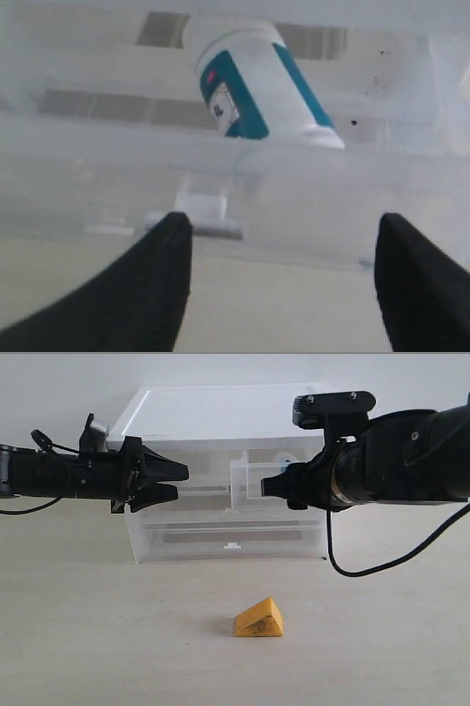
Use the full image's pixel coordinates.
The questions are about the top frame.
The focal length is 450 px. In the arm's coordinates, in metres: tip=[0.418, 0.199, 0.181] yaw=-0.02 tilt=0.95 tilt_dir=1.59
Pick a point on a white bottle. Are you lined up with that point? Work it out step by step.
White bottle: pixel (260, 84)
Going straight down, the gripper lands at: (295, 348)
Gap right in the picture ~ -0.013 m
Gap up in the picture ~ 0.075 m
Picture right, in the arm's axes = (cos(yaw), sin(yaw)) = (cos(-0.02), sin(-0.02)) = (1.000, -0.020)
Picture up, in the arm's axes = (-sin(yaw), cos(yaw)) = (0.020, 1.000)
Move = gap right * picture right + gap up * picture up = -0.013 * (1.000, -0.020) + 0.075 * (0.020, 1.000) = (-0.011, 0.075) m
Target = tip + move = (0.418, 0.199) + (-0.011, 0.075) = (0.407, 0.274) m
Distance to move = sqrt((-0.011)**2 + 0.075**2) = 0.076 m
Lined up (within 0.02 m)? 0.076 >= 0.02, so no
